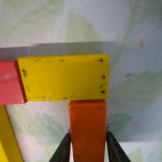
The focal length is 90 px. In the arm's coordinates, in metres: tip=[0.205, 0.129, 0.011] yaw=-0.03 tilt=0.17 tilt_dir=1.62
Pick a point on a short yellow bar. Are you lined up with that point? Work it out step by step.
Short yellow bar: pixel (64, 77)
Spot straight below the gripper: (90, 135)
Error right in the picture ≈ -0.019 m
Error up in the picture ≈ 0.060 m
Picture right, in the arm's axes = (cos(yaw), sin(yaw)) = (cos(-0.03), sin(-0.03)) = (1.000, -0.030)
Picture up, in the arm's axes = (-sin(yaw), cos(yaw)) = (0.030, 1.000)
Move = error right × picture right + error up × picture up = -0.019 × (1.000, -0.030) + 0.060 × (0.030, 1.000) = (-0.017, 0.061) m
Goal = tip + move = (0.205, 0.129) + (-0.017, 0.061) = (0.188, 0.190) m
Length of the move = √((-0.017)² + 0.061²) = 0.063 m
Lined up (within 0.02 m)? 0.063 ≥ 0.02, so no
